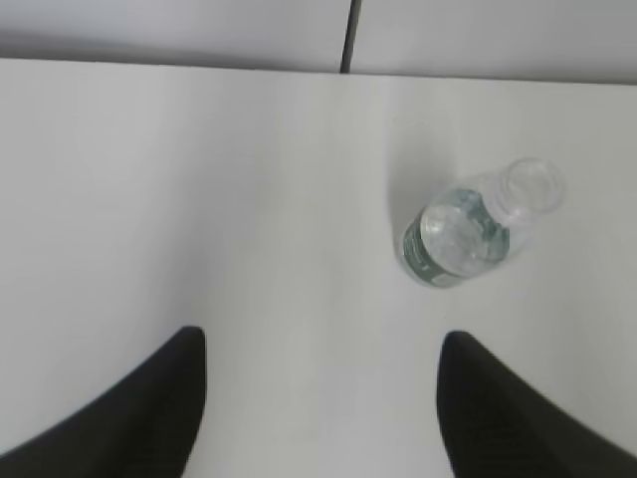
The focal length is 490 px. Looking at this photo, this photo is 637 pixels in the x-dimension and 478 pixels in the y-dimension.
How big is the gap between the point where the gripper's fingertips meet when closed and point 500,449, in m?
0.04

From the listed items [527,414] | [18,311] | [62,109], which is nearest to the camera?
[527,414]

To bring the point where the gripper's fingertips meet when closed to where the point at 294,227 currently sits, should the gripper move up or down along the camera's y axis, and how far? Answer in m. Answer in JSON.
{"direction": "up", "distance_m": 0.031}

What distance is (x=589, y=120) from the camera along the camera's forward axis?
1.462 feet

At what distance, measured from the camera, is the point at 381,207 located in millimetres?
410

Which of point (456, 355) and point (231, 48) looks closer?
point (456, 355)

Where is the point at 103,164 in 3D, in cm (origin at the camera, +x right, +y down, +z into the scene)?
(-17.9, -4.8, 41.0)

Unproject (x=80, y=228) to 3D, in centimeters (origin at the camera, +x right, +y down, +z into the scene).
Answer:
(-19.0, 0.5, 39.2)

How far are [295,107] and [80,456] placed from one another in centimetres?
39.3

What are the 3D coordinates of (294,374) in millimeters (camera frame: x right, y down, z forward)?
(-18, 113, 365)

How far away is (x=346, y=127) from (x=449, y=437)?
1.139ft

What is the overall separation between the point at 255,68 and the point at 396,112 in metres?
0.14

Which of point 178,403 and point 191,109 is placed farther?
point 191,109

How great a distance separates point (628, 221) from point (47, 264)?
1.551 feet

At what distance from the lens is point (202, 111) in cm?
43.1

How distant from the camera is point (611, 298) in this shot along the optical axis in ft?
1.29

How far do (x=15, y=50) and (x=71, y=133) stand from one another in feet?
0.40

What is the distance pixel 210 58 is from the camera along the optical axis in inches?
17.92

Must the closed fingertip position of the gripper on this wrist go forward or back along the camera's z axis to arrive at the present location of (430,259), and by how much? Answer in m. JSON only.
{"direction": "forward", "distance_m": 0.202}

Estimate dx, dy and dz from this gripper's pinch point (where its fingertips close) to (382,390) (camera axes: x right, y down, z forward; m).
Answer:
(0.045, 0.090, 0.244)

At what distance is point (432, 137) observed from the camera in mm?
433

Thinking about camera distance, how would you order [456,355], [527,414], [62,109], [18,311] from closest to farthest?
[527,414] → [456,355] → [18,311] → [62,109]

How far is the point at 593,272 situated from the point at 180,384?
39.2 cm

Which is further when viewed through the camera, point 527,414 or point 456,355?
point 456,355

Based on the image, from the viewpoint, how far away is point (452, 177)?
0.42 metres

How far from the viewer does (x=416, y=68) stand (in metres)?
0.46

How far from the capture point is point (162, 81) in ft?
1.44
